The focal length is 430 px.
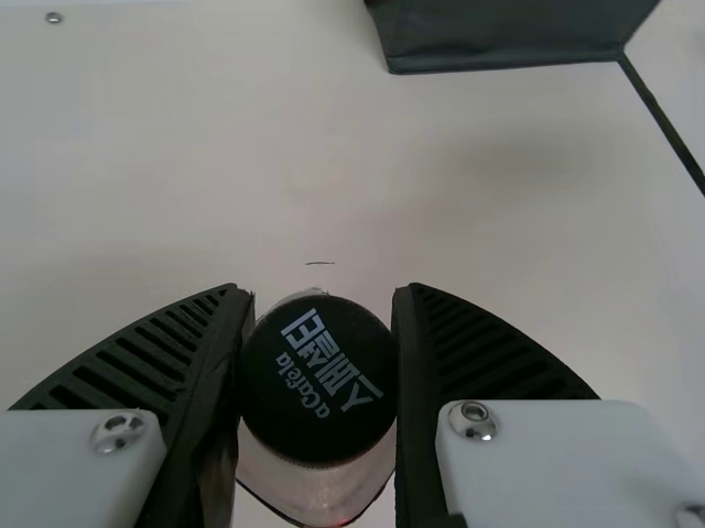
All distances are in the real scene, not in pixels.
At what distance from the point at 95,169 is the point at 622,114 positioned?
1.733ft

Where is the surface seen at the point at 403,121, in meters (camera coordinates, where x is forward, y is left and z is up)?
(0.419, -0.050, 0.133)

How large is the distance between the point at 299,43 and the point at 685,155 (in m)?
0.427

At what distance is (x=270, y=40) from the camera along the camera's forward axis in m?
0.439

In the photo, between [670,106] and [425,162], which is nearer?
[425,162]

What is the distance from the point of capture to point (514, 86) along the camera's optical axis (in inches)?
18.18

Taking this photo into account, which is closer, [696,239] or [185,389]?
[185,389]

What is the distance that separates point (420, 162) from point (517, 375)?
1.101 ft

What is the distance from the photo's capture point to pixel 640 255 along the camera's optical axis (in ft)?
1.285

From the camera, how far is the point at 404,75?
1.460 ft

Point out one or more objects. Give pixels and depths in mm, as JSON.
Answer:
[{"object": "coffee bottle", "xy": [320, 374], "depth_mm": 98}]

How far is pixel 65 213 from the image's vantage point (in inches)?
13.00

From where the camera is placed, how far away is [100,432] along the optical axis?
6.5cm

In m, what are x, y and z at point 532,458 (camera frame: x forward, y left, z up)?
(0.062, -0.026, -0.029)

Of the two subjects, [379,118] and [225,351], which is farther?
[379,118]

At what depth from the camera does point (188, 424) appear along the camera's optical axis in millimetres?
76

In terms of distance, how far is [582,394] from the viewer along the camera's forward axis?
0.262 feet

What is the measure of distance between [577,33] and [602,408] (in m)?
0.519
